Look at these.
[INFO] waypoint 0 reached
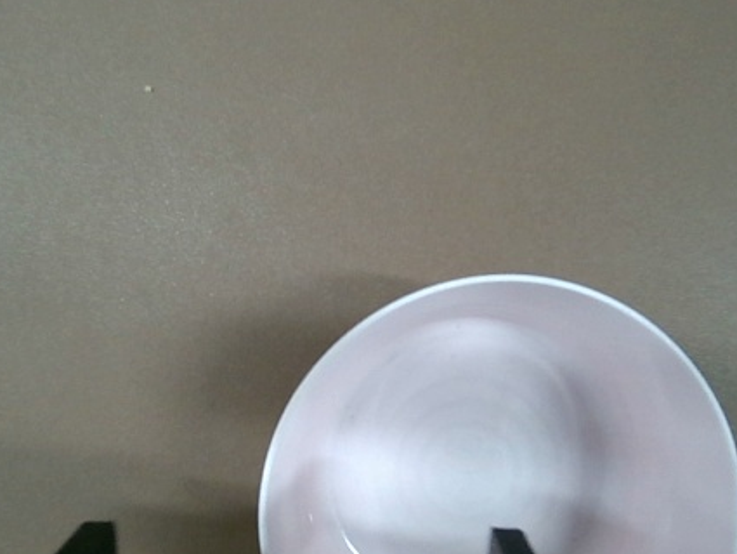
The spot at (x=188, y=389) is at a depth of 0.201 m.
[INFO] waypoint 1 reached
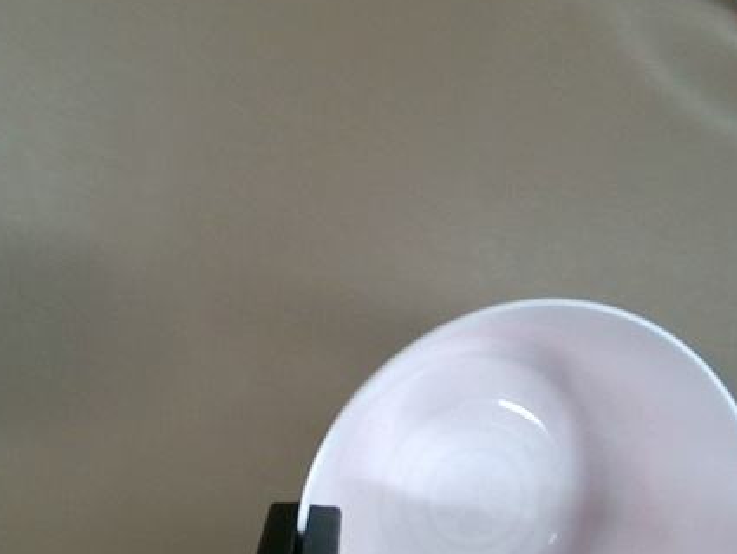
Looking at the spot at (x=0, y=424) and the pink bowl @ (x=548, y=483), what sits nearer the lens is the pink bowl @ (x=548, y=483).
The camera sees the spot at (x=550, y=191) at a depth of 0.508 m.
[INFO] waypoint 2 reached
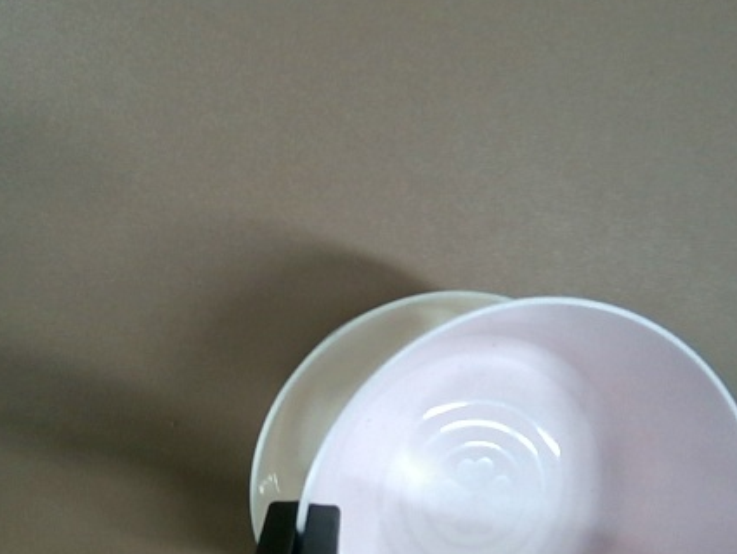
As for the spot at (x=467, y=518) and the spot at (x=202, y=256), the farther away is the spot at (x=202, y=256).
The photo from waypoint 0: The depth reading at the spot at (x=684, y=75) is 0.213 m.
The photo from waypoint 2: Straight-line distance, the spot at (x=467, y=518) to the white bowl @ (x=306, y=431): 0.058 m.
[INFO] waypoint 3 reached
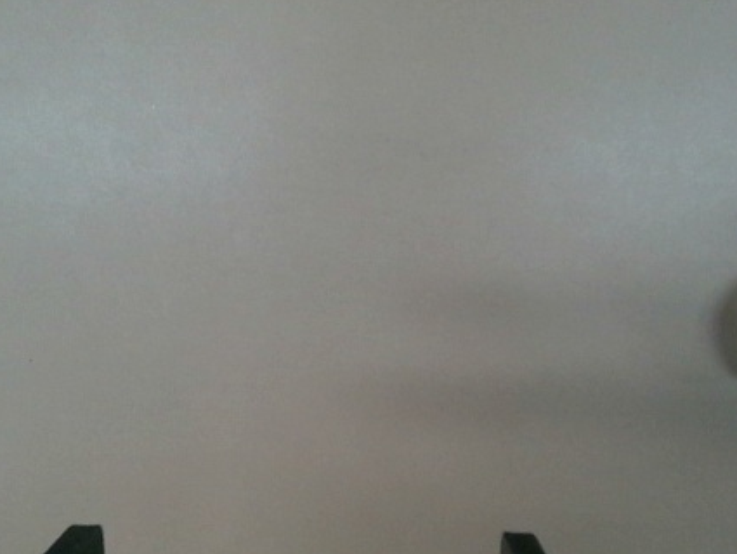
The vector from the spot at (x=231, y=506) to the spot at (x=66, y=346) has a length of 0.216 m.
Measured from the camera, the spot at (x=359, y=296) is 0.624 m away.
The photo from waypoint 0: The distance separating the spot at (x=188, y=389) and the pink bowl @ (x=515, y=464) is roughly 0.102 m.
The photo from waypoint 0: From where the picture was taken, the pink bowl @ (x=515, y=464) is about 0.202 m away.
